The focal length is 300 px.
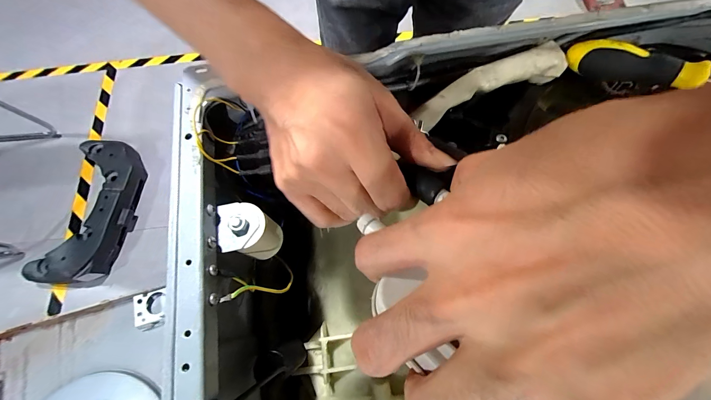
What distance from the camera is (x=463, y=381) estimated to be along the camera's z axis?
8.4 cm

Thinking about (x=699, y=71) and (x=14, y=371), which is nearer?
(x=699, y=71)

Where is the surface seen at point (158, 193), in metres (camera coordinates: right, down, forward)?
(-0.769, -0.024, 1.168)

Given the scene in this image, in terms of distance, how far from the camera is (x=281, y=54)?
0.174 metres

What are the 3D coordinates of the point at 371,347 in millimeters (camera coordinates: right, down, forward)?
(5, 49, 100)

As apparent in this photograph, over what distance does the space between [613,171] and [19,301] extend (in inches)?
57.10

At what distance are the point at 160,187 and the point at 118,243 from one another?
0.986 feet

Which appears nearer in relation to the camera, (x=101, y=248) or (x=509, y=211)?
(x=509, y=211)

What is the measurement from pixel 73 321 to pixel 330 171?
109.3 cm

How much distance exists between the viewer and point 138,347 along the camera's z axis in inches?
32.02

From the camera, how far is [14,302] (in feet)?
3.044

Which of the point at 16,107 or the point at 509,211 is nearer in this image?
the point at 509,211

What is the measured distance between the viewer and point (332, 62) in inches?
6.43

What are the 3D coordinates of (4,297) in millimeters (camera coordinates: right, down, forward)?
(-1054, 291, 897)

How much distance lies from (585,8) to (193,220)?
175.3cm

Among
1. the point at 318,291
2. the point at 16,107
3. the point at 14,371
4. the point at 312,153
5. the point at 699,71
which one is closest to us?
the point at 312,153

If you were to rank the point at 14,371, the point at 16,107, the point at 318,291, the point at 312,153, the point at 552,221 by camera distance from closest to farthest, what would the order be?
1. the point at 552,221
2. the point at 312,153
3. the point at 318,291
4. the point at 14,371
5. the point at 16,107

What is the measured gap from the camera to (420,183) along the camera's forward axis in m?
0.164

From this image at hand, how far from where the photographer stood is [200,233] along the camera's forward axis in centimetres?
20.3

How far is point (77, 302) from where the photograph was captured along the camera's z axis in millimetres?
821

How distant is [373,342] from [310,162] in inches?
3.65

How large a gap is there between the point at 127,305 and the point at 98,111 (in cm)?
90.1

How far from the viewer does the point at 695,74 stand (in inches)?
9.68
